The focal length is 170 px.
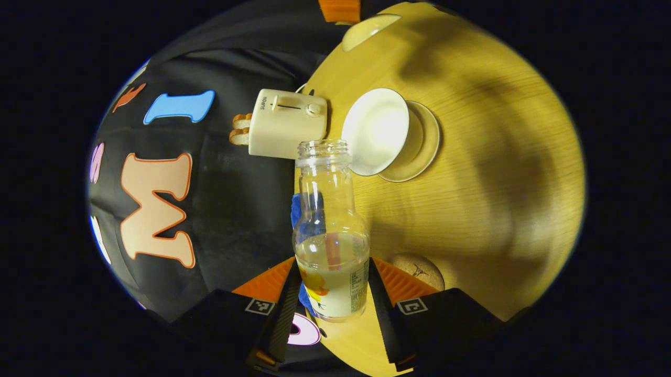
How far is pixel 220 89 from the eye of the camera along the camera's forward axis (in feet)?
1.243

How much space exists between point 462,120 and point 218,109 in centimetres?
60.0

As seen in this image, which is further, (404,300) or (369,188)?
(369,188)

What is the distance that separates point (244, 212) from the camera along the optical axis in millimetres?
420

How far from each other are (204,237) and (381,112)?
1.646ft

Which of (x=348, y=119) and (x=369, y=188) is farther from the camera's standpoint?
(x=369, y=188)

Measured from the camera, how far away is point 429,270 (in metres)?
0.118

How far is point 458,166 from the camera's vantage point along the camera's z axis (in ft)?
0.361

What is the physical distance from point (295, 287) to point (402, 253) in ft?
0.365

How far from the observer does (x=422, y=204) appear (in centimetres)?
14.1

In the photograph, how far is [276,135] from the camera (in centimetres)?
28.9

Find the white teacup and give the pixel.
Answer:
(374, 131)

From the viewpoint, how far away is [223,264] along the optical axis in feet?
1.167

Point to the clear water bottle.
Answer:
(330, 209)

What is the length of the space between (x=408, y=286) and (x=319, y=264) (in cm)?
5.9

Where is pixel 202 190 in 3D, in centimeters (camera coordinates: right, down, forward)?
(-36.4, -0.1, 35.6)

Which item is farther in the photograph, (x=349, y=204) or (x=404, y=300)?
(x=349, y=204)

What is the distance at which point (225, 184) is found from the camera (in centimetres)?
40.0

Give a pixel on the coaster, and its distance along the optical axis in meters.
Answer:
[418, 269], 0.126 meters

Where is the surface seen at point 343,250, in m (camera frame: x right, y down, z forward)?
(0.005, 0.041, 0.096)
